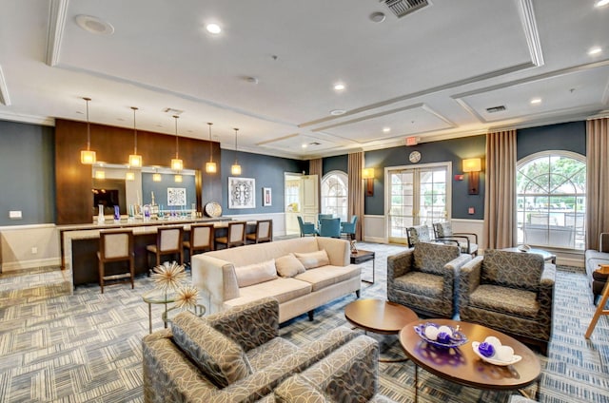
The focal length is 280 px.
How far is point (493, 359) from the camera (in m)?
1.773
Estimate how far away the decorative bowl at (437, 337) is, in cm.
200.2
